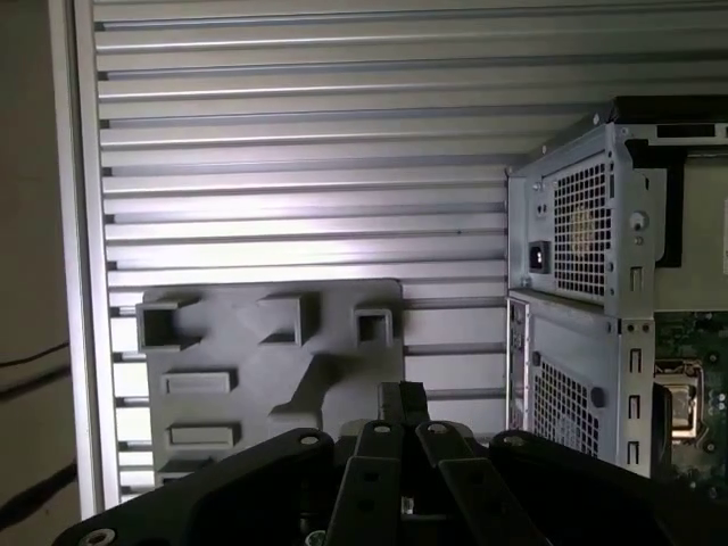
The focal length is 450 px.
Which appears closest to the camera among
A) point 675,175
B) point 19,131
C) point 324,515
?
point 324,515

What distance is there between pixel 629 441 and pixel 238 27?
1.298ft

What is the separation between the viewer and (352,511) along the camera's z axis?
0.079 metres

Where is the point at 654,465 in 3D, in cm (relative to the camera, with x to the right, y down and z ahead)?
(14.2, 9.2, 21.8)

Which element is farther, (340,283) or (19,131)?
(19,131)

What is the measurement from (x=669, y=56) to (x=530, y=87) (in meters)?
0.113

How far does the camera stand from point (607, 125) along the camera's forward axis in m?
0.211

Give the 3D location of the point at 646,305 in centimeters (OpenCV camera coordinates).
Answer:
(13.0, 1.3, 20.6)

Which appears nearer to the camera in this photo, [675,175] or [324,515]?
[324,515]

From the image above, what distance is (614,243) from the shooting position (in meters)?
0.207

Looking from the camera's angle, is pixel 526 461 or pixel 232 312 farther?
pixel 232 312

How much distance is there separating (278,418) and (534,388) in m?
0.179

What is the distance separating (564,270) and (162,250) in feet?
1.037

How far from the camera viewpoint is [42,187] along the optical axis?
1170 mm

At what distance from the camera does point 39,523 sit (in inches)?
46.07

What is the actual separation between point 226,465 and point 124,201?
0.347 meters

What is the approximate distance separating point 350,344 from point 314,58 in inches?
9.32

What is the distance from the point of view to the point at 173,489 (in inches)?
3.47

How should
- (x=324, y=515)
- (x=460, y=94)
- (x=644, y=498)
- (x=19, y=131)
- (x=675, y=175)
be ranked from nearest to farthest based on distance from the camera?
(x=644, y=498) → (x=324, y=515) → (x=675, y=175) → (x=460, y=94) → (x=19, y=131)

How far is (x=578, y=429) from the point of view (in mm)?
249

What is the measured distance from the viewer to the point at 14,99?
1.158 m

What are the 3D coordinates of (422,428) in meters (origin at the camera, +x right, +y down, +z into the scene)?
(0.016, 0.041, 0.121)

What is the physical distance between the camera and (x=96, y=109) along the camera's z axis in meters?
0.376
